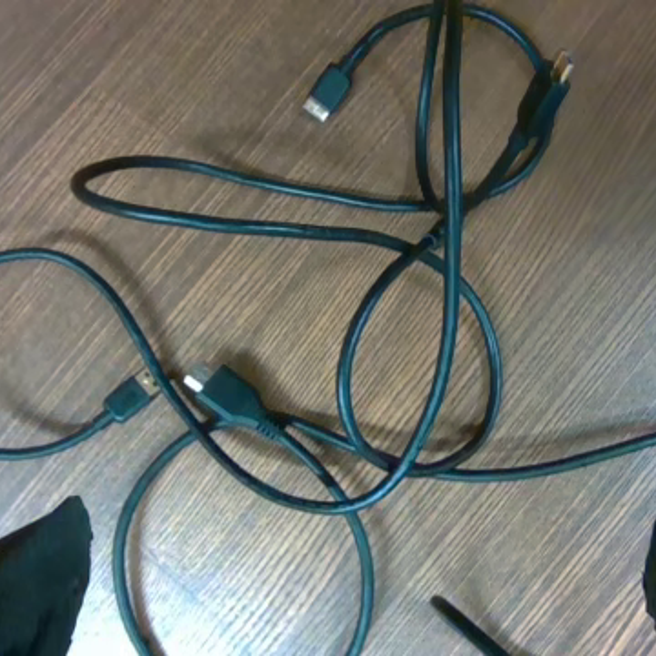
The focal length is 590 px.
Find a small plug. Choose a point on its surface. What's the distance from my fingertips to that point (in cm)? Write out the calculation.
Where the fingertips would meet: at (375, 543), depth ≈ 9.5 cm
Small plug: at (332, 88), depth ≈ 29.9 cm
Forward = object depth − fingertip depth = 29.9 − 9.5 = 20.4 cm
Right of the fingertips ≈ -2.2 cm
Down from the fingertips ≈ -15.6 cm
Total distance = √(forward² + right² + down²) = √(20.4² + (-2.2)² + (-15.6)²) = 25.8 cm
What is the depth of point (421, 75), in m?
0.31
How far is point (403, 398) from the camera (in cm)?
28.8
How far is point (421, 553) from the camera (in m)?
0.28
